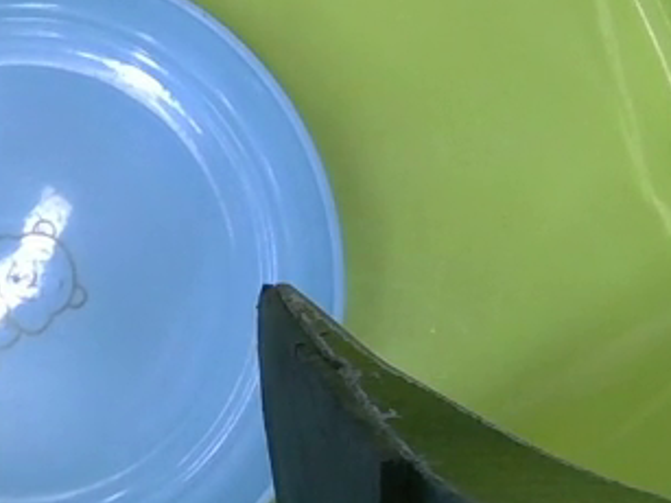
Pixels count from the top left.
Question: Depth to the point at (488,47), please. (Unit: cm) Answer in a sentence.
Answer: The point at (488,47) is at a depth of 32.3 centimeters.

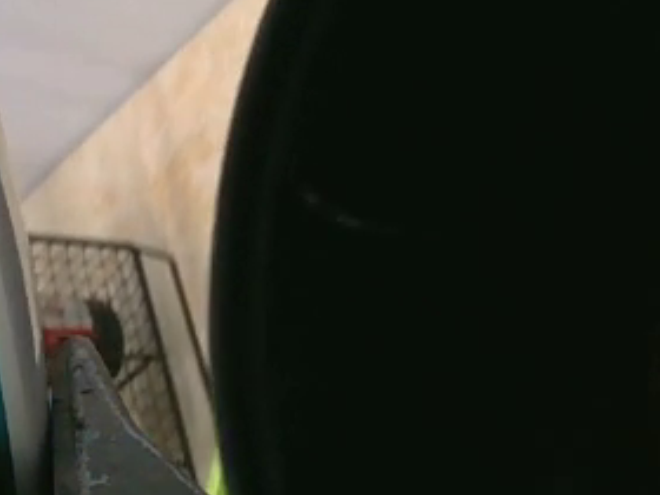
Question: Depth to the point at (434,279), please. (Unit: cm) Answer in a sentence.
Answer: The point at (434,279) is at a depth of 26.5 centimeters.

